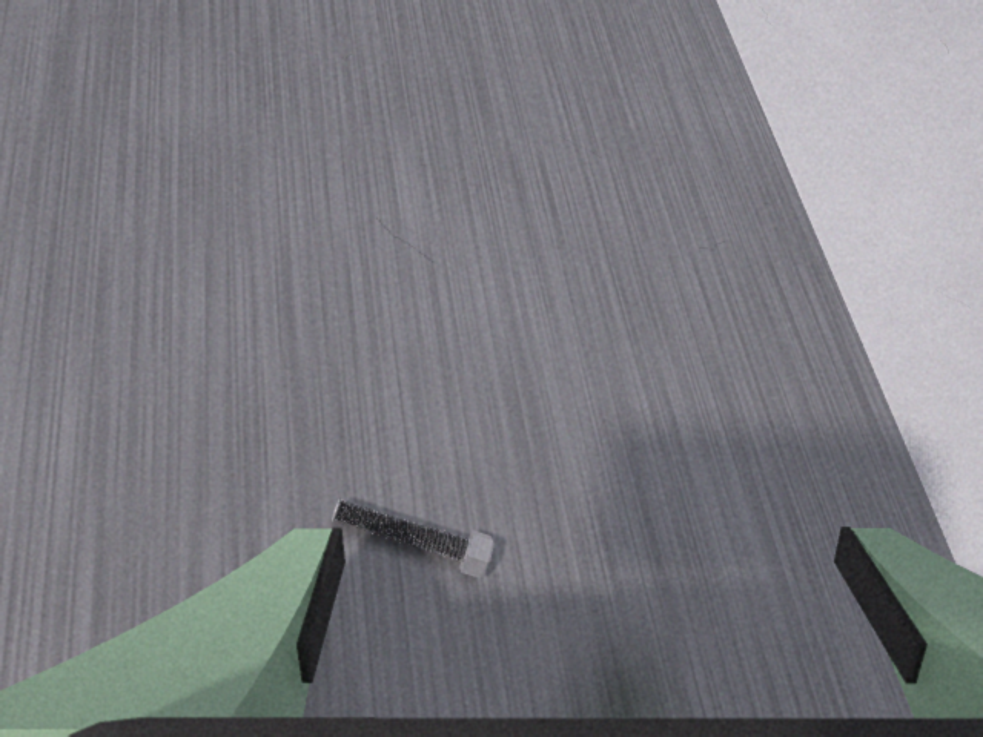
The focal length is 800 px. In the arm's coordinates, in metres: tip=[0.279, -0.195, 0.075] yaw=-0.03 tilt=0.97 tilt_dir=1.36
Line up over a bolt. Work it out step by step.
Bolt: at (423, 536)
Where the gripper would land if it went straight down: (527, 595)
Error right in the picture ~ -0.022 m
Error up in the picture ~ 0.009 m
Picture right, in the arm's axes = (cos(yaw), sin(yaw)) = (cos(-0.03), sin(-0.03)) = (1.000, -0.030)
Picture up, in the arm's axes = (-sin(yaw), cos(yaw)) = (0.030, 1.000)
Move = error right * picture right + error up * picture up = -0.022 * (1.000, -0.030) + 0.009 * (0.030, 1.000) = (-0.022, 0.010) m
Goal = tip + move = (0.279, -0.195) + (-0.022, 0.010) = (0.257, -0.185) m
Distance to move = sqrt((-0.022)**2 + 0.010**2) = 0.024 m
Lined up already (within 0.02 m)? 0.024 >= 0.02, so no
